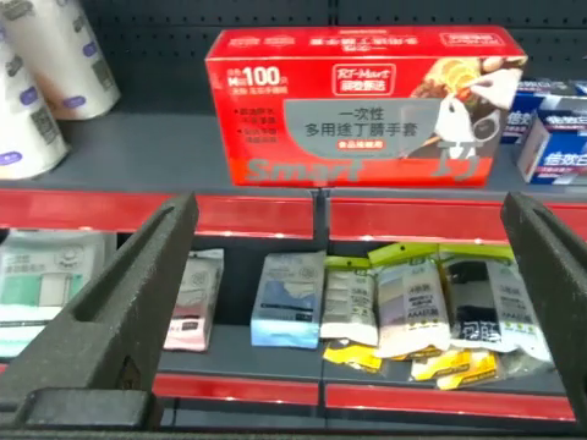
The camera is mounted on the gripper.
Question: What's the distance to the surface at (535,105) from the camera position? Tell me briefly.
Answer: The z-distance from the camera to the surface at (535,105) is 385 millimeters.

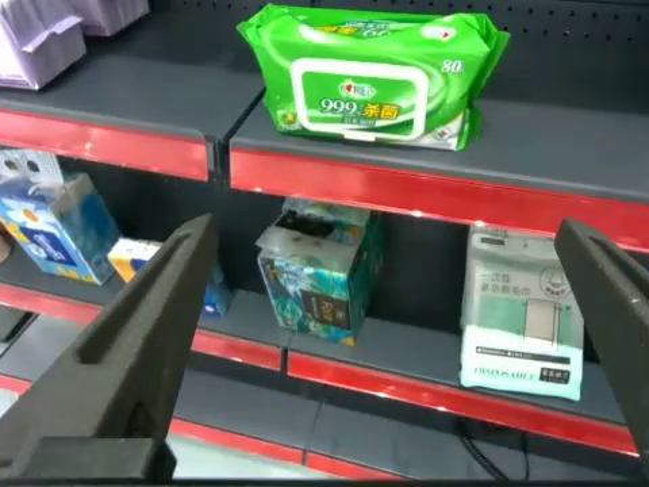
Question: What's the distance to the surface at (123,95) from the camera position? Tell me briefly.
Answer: The z-distance from the camera to the surface at (123,95) is 493 millimeters.

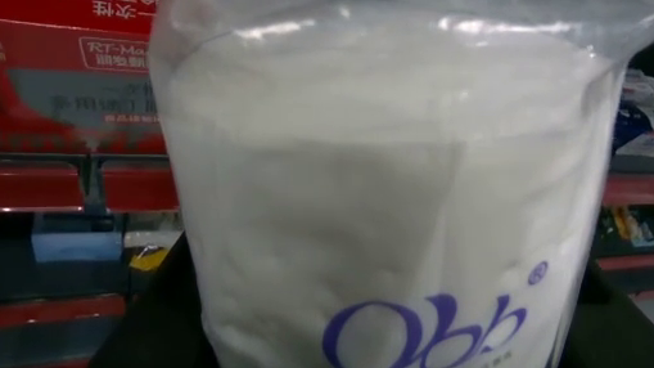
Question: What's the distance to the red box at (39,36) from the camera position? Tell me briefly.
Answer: The z-distance from the camera to the red box at (39,36) is 222 millimeters.

